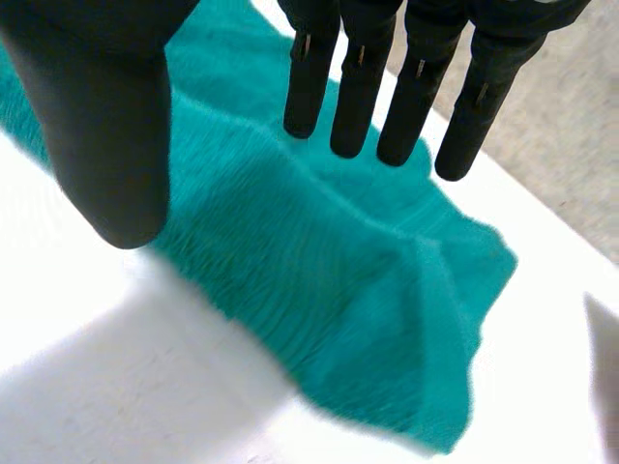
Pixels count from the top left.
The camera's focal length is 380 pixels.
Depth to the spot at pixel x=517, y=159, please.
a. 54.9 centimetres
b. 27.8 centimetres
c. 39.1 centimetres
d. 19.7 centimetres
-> a. 54.9 centimetres
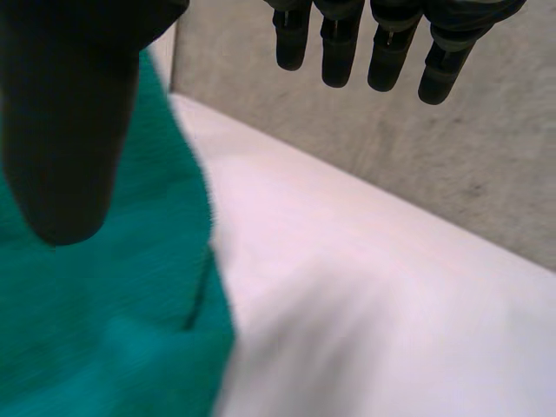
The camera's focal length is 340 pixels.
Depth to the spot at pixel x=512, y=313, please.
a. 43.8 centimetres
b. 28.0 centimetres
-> a. 43.8 centimetres
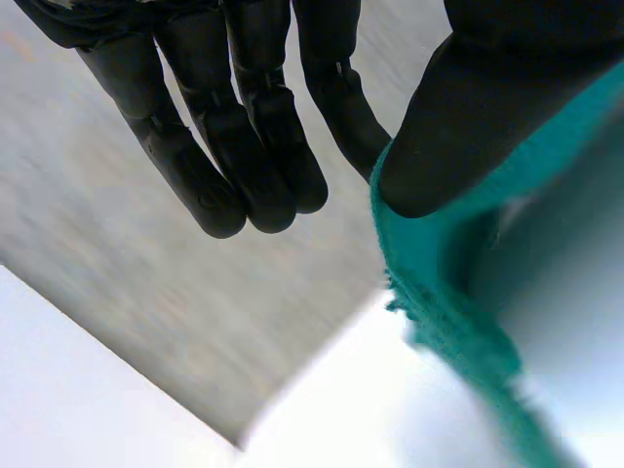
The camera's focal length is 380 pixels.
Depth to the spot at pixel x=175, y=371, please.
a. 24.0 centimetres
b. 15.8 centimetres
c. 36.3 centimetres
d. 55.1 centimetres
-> d. 55.1 centimetres
